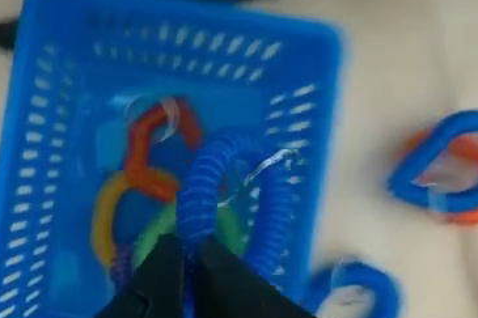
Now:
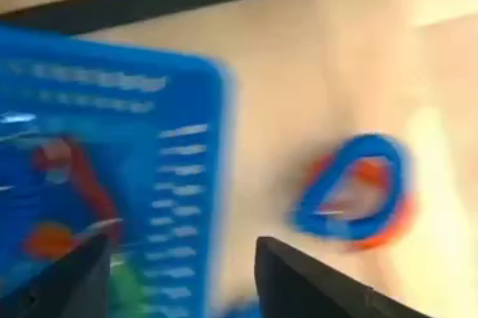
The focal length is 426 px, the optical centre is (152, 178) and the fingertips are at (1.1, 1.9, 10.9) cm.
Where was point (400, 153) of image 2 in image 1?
out of view
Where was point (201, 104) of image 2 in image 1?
[316, 67]
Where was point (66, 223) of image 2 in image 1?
[174, 171]
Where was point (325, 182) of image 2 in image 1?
[424, 154]
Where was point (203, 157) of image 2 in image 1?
[313, 114]
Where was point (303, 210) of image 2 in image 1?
[398, 179]
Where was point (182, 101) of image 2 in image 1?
[296, 66]
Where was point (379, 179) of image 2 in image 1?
out of view
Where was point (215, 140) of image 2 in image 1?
[328, 100]
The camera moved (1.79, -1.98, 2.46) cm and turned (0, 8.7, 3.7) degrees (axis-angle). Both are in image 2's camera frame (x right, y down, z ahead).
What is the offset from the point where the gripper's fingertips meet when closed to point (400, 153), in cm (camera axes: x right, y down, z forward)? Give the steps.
In image 1: out of view, so can't triangulate
Depth ≈ 18.3 cm
Right of the camera = (x − centre x) × depth / focal length = (400 − 152) × 18.3 / 426 = 10.7 cm
Down from the camera = (y − centre y) × depth / focal length = (153 − 178) × 18.3 / 426 = -1.1 cm
From the fingertips = (right, down, depth) − fingertips = (10.7, -1.1, 18.3) − (1.1, 1.9, 10.9) = (9.6, -3.0, 7.4) cm
Would the fingertips close on that exact spot? no
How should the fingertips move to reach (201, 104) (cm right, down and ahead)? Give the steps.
In image 1: (316, 67)
Lens distortion: small
Corrected for the turn = (316, 67) rotated by (0, -8.7, -3.7) degrees = (238, 64)
Shift in y = 64 − 104 = -40 px
Pixels from centre = 64 − 178 = -114 px
Depth = (focal length × move down − pixels from centre × move ahead) / shift = (426 × (-1.98) − (-114) × 2.46) / (-40) = (-843.48 − (-280.44)) / (-40) = -563.04 / (-40) = 14.1 cm
Right of the camera = (x − centre x) × depth / focal length = (201 − 152) × 14.1 / 426 = 1.6 cm
Down from the camera = (y − centre y) × depth / focal length = (104 − 178) × 14.1 / 426 = -2.4 cm
From the fingertips = (right, down, depth) − fingertips = (1.6, -2.4, 14.1) − (1.1, 1.9, 10.9) = (0.5, -4.3, 3.2) cm
Would the fingertips close on that exact spot? no
